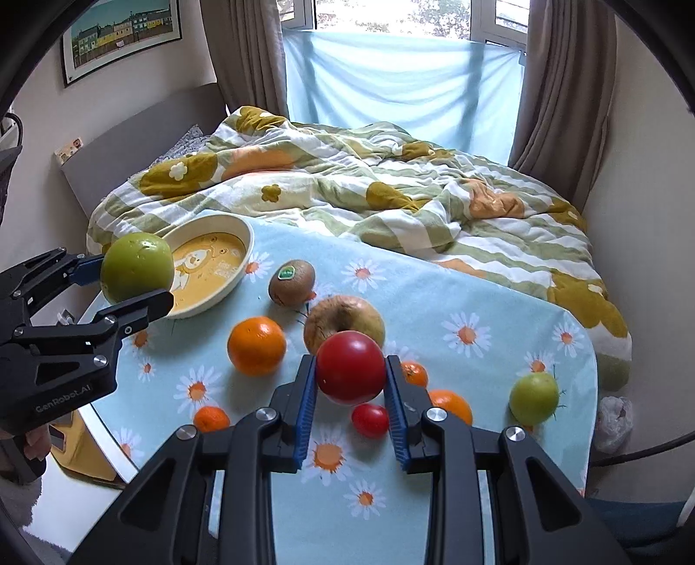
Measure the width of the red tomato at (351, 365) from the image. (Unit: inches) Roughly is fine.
1 in

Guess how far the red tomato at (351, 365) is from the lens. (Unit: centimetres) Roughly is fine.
11 cm

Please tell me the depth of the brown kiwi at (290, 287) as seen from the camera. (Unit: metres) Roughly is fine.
0.29 m

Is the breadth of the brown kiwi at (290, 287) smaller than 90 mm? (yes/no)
yes

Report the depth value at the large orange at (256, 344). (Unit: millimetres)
227 mm

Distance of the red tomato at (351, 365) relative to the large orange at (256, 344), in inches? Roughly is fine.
6 in

